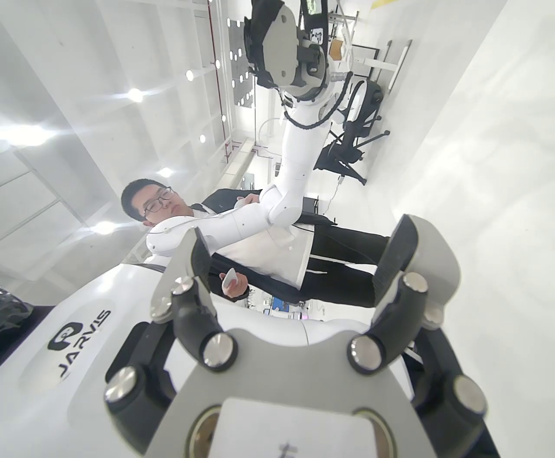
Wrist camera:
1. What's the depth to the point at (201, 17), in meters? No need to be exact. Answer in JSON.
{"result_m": 4.32}
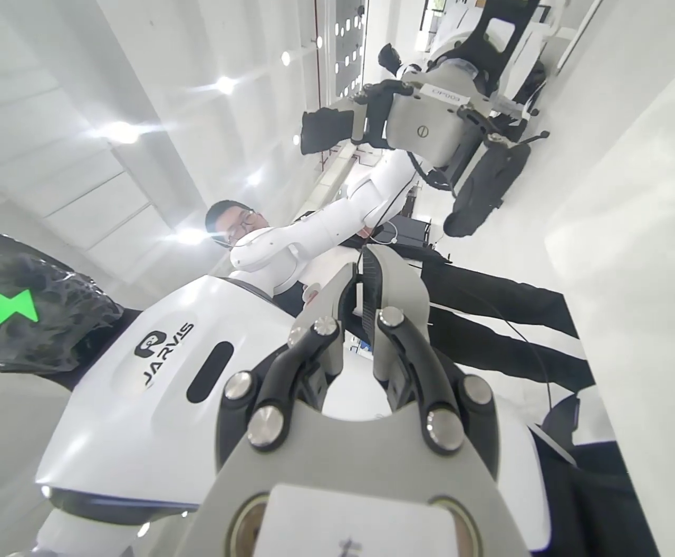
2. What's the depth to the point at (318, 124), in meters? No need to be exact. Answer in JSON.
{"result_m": 0.18}
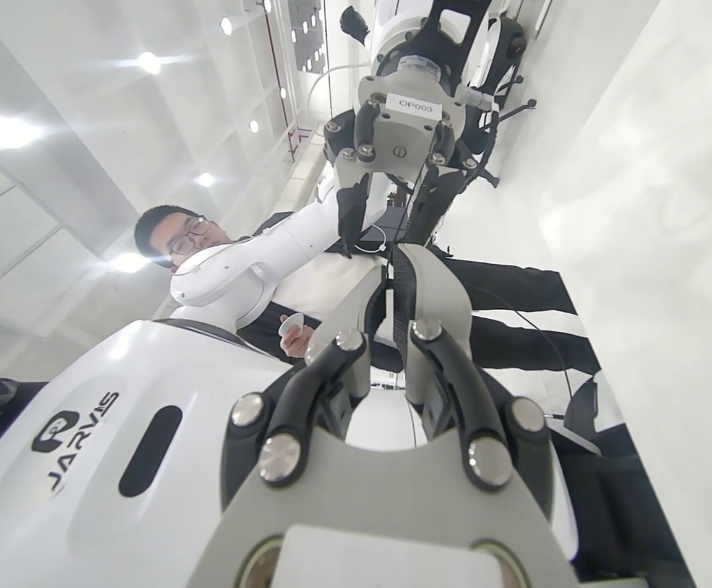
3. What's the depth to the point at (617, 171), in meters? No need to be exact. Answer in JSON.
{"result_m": 0.30}
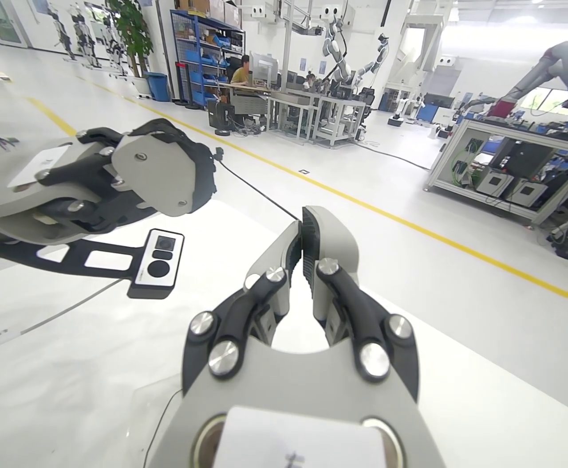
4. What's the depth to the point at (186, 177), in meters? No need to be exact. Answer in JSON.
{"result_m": 0.14}
